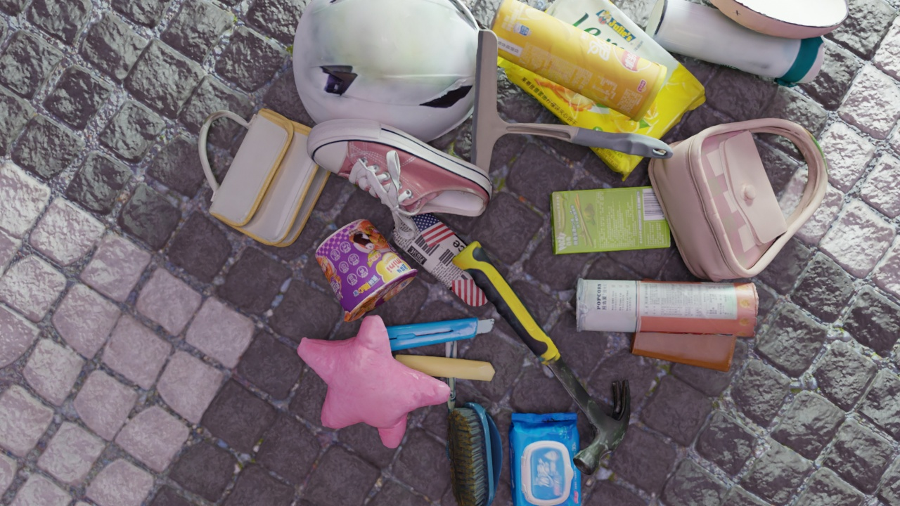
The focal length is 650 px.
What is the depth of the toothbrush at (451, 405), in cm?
87.6
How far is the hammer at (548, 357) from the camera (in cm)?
83.3
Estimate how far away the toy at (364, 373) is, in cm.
84.3
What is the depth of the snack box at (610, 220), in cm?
87.1
